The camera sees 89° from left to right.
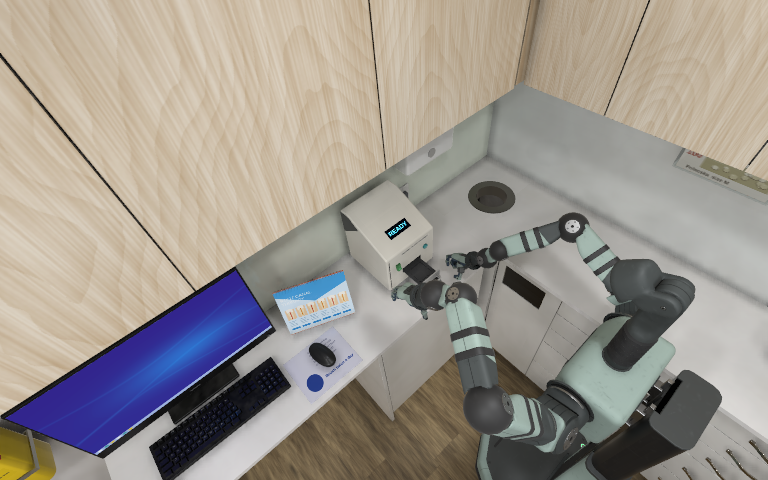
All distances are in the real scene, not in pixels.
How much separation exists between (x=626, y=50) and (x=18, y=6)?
47.43 inches

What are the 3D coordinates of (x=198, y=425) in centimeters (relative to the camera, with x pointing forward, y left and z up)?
(125.5, 59.3, -59.3)

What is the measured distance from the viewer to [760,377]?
122.6cm

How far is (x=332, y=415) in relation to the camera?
212.5cm

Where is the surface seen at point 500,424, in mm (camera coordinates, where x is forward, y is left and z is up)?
(701, -208, -330)

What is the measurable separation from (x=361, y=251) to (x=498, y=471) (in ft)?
3.68

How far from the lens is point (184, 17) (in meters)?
0.57

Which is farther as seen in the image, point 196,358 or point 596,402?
point 196,358

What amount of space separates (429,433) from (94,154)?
6.384 feet

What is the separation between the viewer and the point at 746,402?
1184 mm

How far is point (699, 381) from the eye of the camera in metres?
0.89

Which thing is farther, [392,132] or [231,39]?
[392,132]

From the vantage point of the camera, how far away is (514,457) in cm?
171.1

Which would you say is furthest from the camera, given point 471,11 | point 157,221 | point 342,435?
point 342,435

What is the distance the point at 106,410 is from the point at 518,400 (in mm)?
1074

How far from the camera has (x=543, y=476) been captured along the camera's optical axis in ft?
5.44

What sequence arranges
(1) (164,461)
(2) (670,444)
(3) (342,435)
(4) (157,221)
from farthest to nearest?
1. (3) (342,435)
2. (1) (164,461)
3. (2) (670,444)
4. (4) (157,221)

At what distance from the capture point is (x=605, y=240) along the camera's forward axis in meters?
1.61

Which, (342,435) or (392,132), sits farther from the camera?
(342,435)

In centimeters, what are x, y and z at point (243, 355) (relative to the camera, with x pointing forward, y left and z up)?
(141.8, 50.7, -41.7)

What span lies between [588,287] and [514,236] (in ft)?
1.58

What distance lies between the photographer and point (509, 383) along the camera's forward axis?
2156 mm

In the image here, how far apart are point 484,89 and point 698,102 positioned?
526mm
